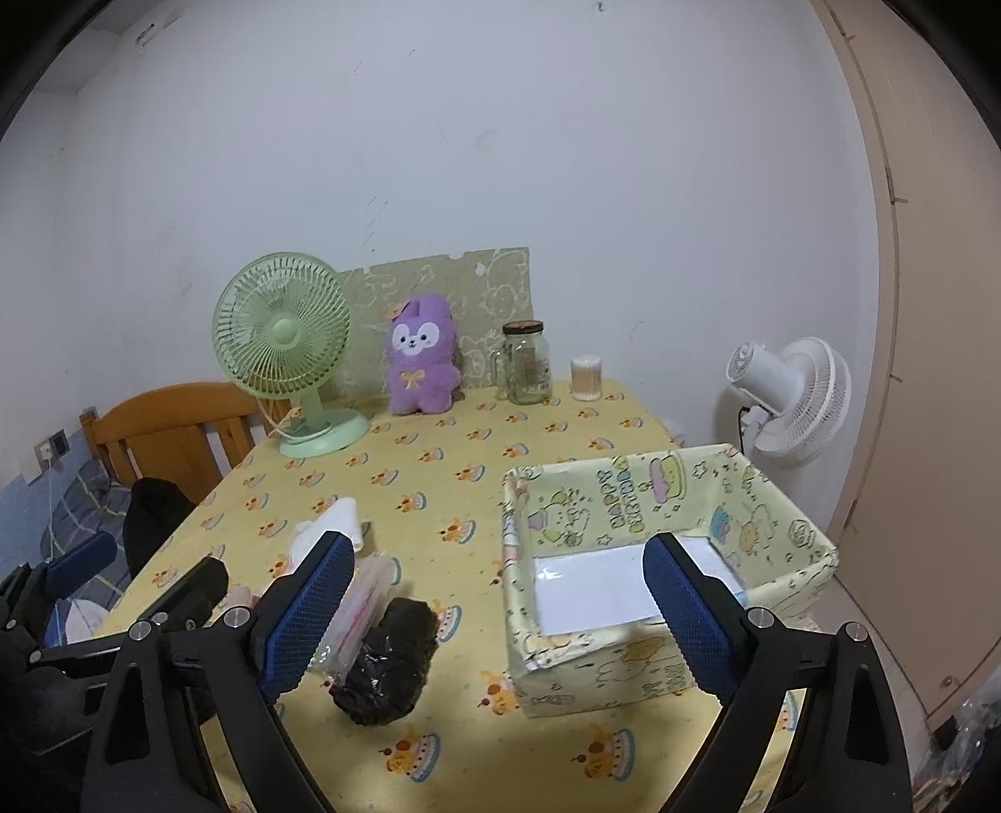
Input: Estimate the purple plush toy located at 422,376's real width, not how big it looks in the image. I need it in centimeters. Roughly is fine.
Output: 12 centimeters
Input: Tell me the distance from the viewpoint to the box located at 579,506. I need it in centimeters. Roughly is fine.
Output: 29 centimeters
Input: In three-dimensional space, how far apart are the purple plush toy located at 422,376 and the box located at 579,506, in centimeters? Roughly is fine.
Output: 45 centimeters
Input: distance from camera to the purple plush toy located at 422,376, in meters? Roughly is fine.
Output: 0.66 meters
